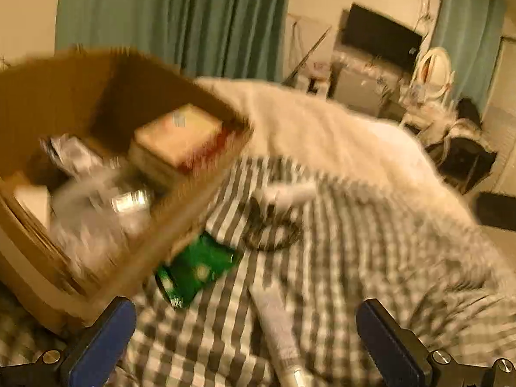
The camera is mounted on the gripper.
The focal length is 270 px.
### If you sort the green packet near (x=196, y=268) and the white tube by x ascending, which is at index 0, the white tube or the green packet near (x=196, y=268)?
The green packet

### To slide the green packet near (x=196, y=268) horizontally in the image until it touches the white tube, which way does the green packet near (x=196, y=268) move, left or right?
Right

